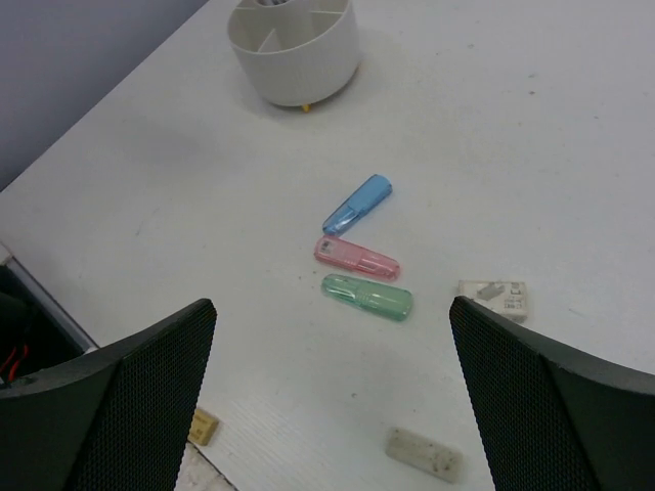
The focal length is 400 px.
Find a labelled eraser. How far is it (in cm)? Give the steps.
Location: (407, 447)
Edges: (389, 439), (459, 469)
Size in the image = sqrt((459 - 389)**2 + (469 - 439)**2) = 76 px
Actual size ~ 5.3 cm
Distance = focal length * actual size / size in the image = 400 * 5.3 / 76 = 27.9 cm
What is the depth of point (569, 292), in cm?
33.6
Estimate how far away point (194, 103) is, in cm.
56.6
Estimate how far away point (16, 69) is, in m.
0.57
